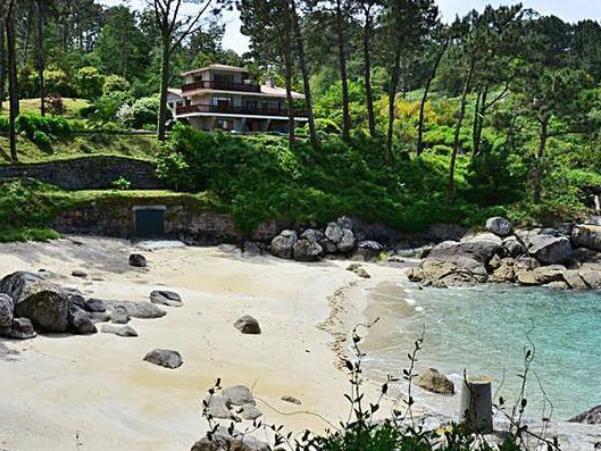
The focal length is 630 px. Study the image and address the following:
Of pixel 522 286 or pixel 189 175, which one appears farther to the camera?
pixel 189 175

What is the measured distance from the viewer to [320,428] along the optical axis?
13.7 meters

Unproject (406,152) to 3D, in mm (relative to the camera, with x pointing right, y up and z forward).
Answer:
(7875, 5487, 48534)

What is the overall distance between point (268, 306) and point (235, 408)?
10.3 m

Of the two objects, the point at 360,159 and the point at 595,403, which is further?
the point at 360,159

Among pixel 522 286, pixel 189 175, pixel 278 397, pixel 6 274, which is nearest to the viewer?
pixel 278 397

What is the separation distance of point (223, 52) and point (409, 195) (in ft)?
141

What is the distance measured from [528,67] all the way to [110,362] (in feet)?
129

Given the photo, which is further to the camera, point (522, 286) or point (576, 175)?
point (576, 175)

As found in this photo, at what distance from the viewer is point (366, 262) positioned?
35.2 metres

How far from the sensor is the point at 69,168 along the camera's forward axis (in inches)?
1394

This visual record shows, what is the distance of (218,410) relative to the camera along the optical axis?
1391 centimetres

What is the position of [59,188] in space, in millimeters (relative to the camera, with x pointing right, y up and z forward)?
(-13527, 2111, 34335)

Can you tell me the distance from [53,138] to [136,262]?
13933 mm

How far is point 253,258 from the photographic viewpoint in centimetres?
3354

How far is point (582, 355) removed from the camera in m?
21.9

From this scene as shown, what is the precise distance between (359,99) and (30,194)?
39.9 m

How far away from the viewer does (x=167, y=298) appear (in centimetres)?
2296

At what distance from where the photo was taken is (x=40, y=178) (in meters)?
33.9

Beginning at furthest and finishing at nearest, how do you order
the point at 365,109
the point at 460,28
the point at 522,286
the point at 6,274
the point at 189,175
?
the point at 365,109 → the point at 460,28 → the point at 189,175 → the point at 522,286 → the point at 6,274

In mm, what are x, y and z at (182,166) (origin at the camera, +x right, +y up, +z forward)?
(-7256, 3624, 38138)

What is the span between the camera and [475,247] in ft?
116

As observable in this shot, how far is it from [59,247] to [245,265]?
9100 millimetres
